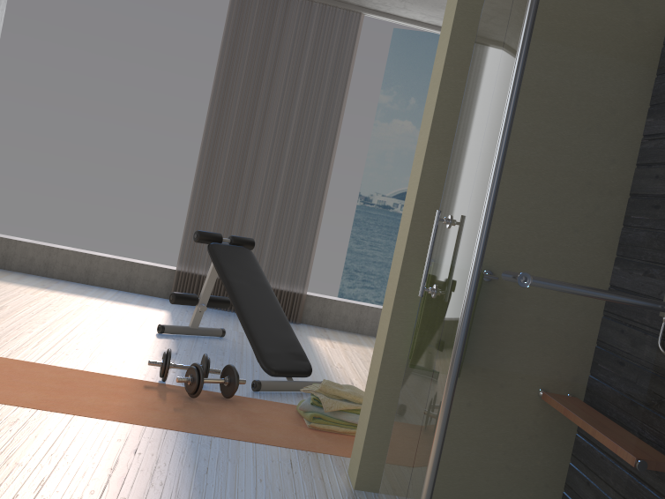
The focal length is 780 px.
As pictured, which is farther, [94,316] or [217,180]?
[217,180]

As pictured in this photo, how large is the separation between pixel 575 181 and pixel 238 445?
75.5 inches

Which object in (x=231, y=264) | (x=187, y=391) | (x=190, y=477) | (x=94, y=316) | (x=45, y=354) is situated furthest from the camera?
(x=94, y=316)

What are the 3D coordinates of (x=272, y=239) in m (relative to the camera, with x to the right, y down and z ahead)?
(-0.51, -0.09, 6.72)

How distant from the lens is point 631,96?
7.43 feet

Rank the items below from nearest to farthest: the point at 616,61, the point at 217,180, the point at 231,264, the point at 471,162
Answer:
the point at 616,61 < the point at 471,162 < the point at 231,264 < the point at 217,180

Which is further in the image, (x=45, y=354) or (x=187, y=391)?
(x=45, y=354)

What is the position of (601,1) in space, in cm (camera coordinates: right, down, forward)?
(78, -72, 223)

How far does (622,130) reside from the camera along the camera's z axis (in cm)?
227

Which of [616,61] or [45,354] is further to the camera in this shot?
[45,354]

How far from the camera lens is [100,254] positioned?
6.74 metres

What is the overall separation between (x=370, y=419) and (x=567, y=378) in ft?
3.39

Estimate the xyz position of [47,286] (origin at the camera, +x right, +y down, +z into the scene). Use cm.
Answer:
(-223, 29, 625)

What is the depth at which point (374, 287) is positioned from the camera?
37650mm

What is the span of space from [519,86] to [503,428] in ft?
3.29

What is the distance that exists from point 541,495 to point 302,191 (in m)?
4.67

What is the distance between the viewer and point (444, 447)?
2297 mm

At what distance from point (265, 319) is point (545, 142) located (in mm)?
2810

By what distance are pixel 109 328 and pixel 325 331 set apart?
6.90 ft

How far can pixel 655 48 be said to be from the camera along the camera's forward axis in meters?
2.26

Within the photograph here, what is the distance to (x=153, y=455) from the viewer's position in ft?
10.2

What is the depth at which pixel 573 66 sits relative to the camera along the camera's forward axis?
88.1 inches

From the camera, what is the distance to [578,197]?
89.5 inches
